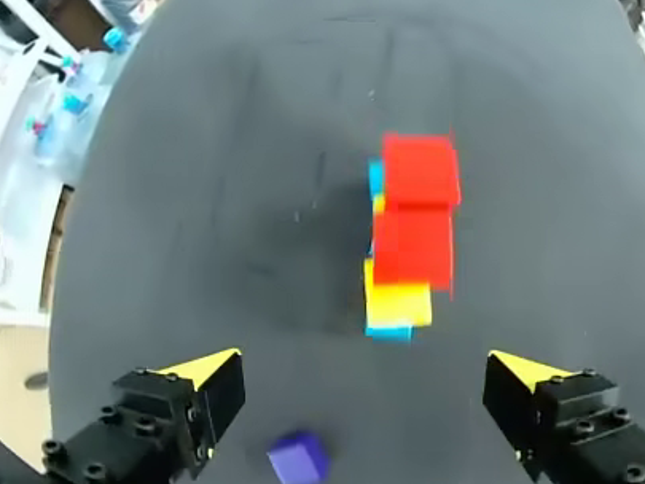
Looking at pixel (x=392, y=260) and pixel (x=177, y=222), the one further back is pixel (x=177, y=222).
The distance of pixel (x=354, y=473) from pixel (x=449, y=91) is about 33.0 cm.
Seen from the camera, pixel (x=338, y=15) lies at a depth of 30.1 cm.
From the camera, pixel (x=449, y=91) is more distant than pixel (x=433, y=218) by 12.0 cm.
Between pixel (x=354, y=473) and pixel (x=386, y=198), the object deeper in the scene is pixel (x=354, y=473).
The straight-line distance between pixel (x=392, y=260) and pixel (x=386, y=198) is 2.8 cm.
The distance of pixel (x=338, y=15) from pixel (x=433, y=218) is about 28.6 cm.
